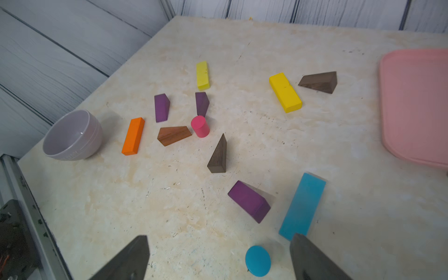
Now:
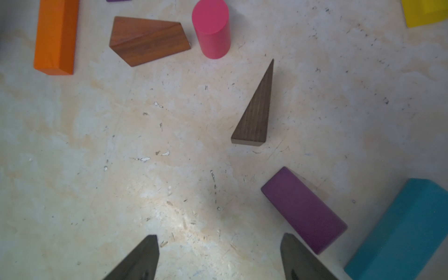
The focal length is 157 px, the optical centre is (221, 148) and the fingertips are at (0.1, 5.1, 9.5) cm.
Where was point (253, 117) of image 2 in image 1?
[216, 156]
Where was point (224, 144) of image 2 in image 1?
[208, 174]
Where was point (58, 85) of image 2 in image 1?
[129, 159]
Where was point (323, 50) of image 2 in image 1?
[251, 127]
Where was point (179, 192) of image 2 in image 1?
[184, 202]
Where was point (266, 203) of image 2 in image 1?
[231, 201]
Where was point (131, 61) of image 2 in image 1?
[165, 143]
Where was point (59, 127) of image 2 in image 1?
[126, 178]
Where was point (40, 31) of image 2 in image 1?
[127, 137]
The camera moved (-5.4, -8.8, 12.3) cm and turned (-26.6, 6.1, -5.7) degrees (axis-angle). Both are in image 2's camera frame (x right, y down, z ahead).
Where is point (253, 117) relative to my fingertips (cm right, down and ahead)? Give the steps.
In image 1: (216, 156)
Lens distortion: small
Without the rotation = (216, 156) rotated by (26.6, -6.1, 5.7) degrees = (201, 77)
Disparity in x = 201 - 253 = -52 px
Pixels from centre = 201 - 221 = -20 px
Depth = (focal length * move right - pixels from centre * move ahead) / disparity = (157 * (-5.4) - (-20) * 12.3) / (-52) = (-847.8 - (-246)) / (-52) = -601.8 / (-52) = 11.6 cm
Right of the camera ≈ 2.4 cm
Down from the camera ≈ -2.1 cm
From the fingertips = (right, down, depth) - fingertips = (2.4, -2.1, 11.6) - (0.1, 5.1, 9.5) = (2.3, -7.2, 2.1) cm
If I closed now, would that point be between the fingertips? no
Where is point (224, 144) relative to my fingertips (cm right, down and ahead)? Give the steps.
In image 1: (208, 174)
Lens distortion: small, but non-square pixels can throw off triangulation
Depth ≈ 14.7 cm
Right of the camera = (x - centre x) * depth / focal length = (224 - 221) * 14.7 / 157 = 0.3 cm
Down from the camera = (y - centre y) * depth / focal length = (144 - 148) * 14.7 / 157 = -0.4 cm
From the fingertips = (right, down, depth) - fingertips = (0.3, -0.4, 14.7) - (0.1, 5.1, 9.5) = (0.2, -5.5, 5.2) cm
If I closed now, would that point be between the fingertips? no
